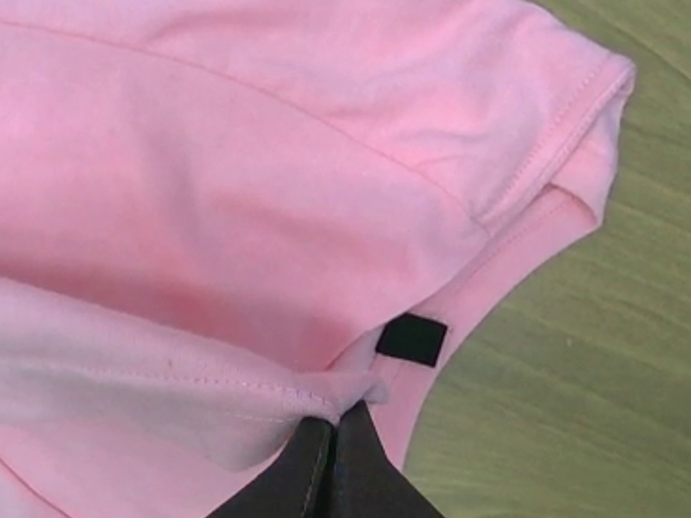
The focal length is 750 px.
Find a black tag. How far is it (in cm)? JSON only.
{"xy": [410, 340], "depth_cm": 25.1}
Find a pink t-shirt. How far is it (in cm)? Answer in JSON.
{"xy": [138, 147], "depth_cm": 23.2}
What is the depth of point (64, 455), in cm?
25.0
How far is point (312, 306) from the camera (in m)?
0.24
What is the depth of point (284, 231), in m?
0.24
